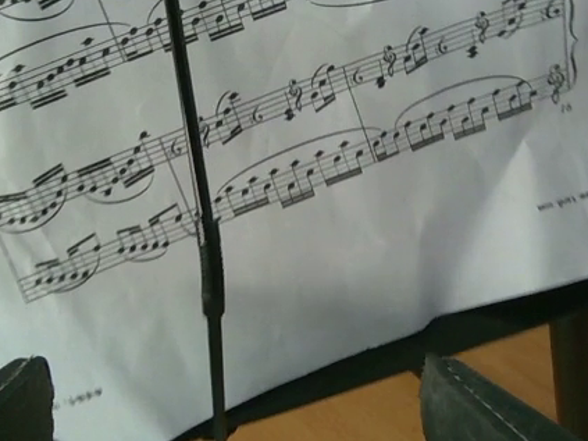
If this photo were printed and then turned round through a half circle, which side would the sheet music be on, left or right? Left.
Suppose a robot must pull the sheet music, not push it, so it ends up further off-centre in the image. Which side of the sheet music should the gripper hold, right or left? Right.
